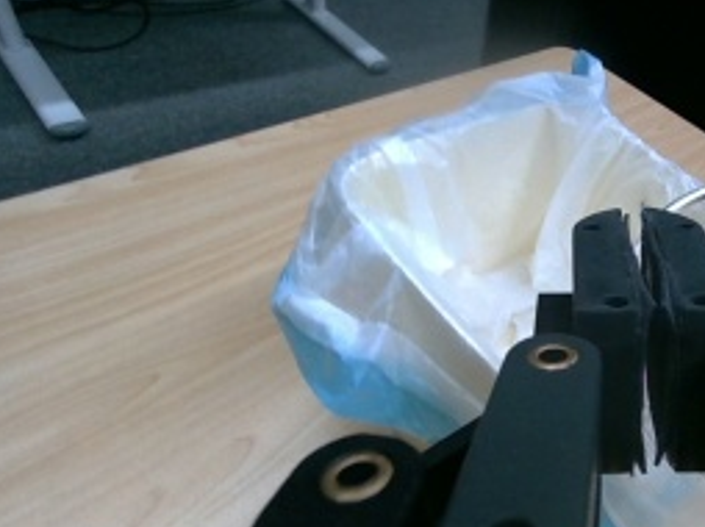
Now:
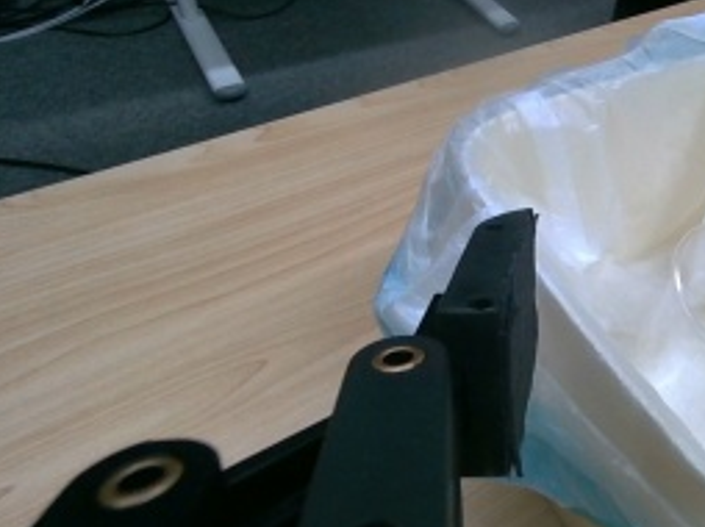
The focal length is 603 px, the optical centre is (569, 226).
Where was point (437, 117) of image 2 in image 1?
[312, 155]
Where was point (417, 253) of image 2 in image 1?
[306, 261]
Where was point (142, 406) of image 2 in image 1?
[34, 424]
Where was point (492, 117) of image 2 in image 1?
[363, 157]
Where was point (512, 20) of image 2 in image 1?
[381, 59]
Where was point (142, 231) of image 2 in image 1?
[18, 267]
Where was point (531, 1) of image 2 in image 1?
[401, 39]
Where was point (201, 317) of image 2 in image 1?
[89, 341]
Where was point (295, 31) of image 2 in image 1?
[145, 66]
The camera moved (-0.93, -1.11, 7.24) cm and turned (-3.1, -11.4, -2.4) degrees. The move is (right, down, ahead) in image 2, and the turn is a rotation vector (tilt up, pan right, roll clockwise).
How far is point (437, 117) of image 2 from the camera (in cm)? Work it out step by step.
Match in image 1: (312, 155)
Lens distortion: small
Corrected for the turn = (312, 155) rotated by (3.1, 11.4, 2.4) degrees = (446, 119)
Parallax in x = 446 − 437 = 9 px, too small to triangulate
Estimated depth ≈ 42.9 cm
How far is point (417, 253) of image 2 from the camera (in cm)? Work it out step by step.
Match in image 1: (306, 261)
Lens distortion: small
Corrected for the turn = (306, 261) rotated by (3.1, 11.4, 2.4) degrees = (439, 219)
Parallax in y = 219 − 253 = -34 px
Pixels from centre = 219 − 226 = -7 px
Depth = (focal length × move down − pixels from centre × move ahead) / parallax = (603 × (-1.11) − (-7) × 7.24) / (-34) = (-669.33 − (-50.68)) / (-34) = -618.65 / (-34) = 18.2 cm
